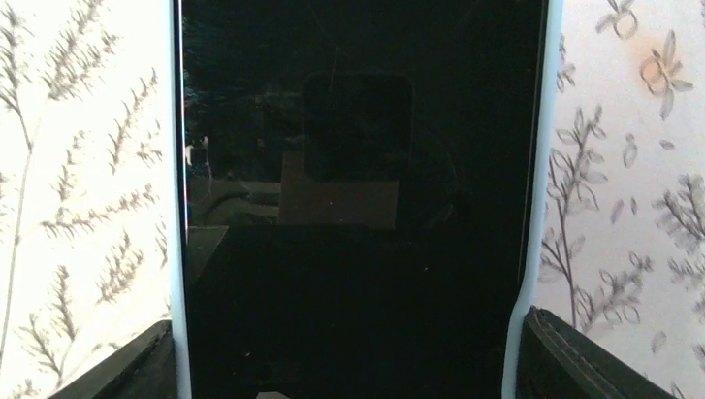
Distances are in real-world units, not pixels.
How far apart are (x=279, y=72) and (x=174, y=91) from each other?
22mm

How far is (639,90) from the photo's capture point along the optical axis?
100 millimetres

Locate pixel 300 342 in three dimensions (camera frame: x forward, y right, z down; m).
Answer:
(0.090, -0.011, 0.031)

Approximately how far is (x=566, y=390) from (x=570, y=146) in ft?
0.183

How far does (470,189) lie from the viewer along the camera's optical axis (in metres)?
0.088

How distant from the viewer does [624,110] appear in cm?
10.0

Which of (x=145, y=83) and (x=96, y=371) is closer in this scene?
(x=96, y=371)

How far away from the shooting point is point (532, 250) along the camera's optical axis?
3.64 inches

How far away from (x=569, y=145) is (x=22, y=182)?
125 mm

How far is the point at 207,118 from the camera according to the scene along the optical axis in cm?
8.2

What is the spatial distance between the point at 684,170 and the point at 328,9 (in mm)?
95

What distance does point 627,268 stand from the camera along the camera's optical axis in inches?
4.18

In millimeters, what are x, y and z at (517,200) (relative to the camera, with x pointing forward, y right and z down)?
(90, 35, 0)

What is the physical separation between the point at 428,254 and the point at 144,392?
0.061 meters

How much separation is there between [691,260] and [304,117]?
0.341 ft

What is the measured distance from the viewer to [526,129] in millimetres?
89

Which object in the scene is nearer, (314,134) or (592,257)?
(314,134)

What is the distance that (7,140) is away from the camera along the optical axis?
87mm

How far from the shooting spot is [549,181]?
10.1cm

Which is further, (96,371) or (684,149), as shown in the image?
(684,149)

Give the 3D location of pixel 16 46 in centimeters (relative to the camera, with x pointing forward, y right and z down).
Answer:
(8.5, -7.1, -3.2)
